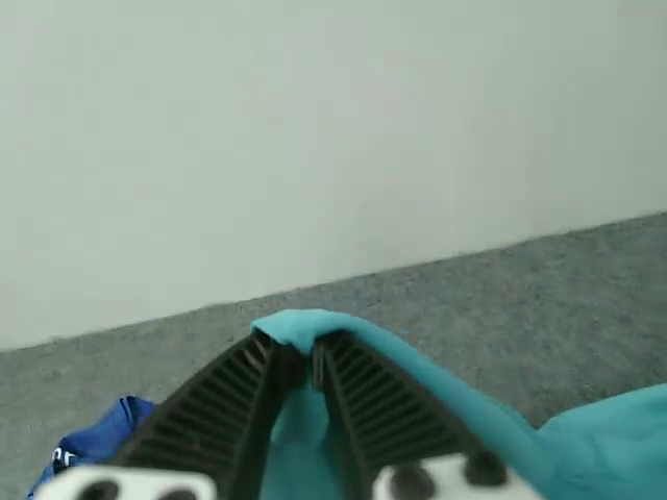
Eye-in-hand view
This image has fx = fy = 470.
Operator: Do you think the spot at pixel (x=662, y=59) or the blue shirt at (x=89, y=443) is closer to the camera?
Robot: blue shirt at (x=89, y=443)
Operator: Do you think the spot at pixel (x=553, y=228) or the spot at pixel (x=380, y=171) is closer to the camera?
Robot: spot at pixel (x=380, y=171)
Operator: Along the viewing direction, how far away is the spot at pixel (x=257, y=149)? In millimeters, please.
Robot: 482
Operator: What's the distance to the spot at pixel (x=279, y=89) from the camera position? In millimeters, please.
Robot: 452
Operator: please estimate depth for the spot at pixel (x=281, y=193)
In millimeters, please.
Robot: 514
